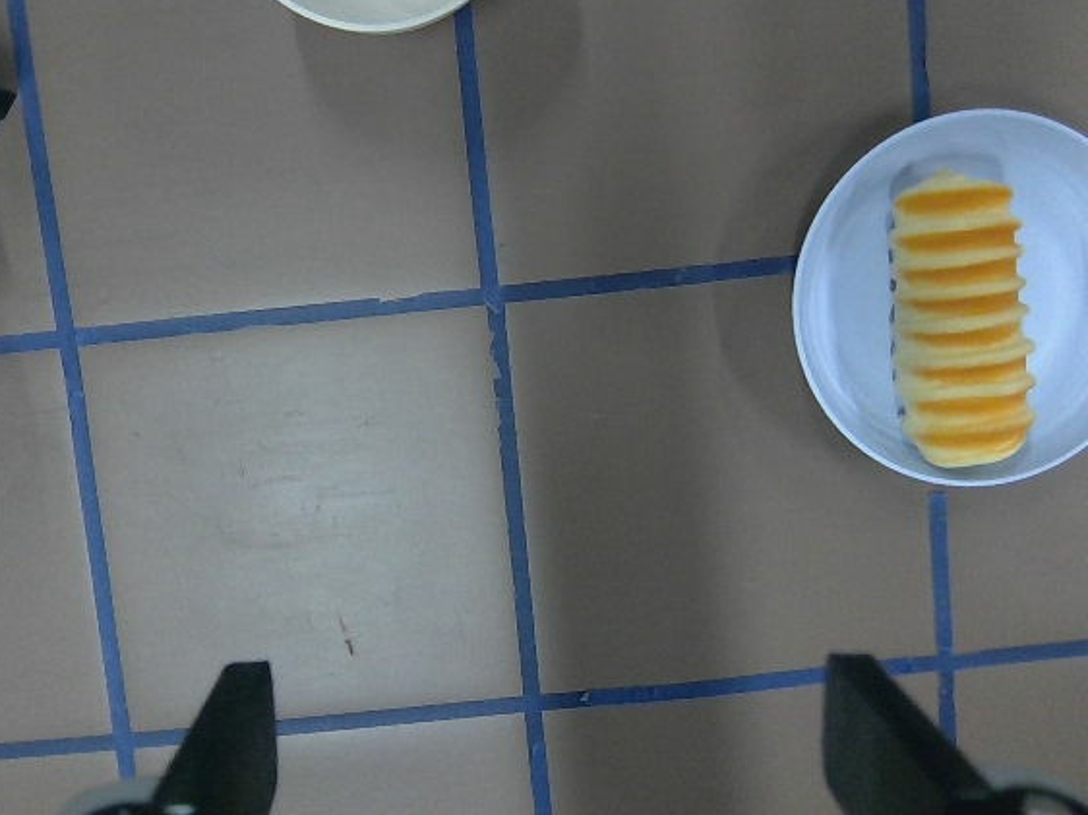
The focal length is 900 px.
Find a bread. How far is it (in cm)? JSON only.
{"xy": [965, 380], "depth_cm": 46.0}
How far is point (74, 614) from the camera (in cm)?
52.0
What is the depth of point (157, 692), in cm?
52.4
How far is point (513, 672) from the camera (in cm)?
52.3
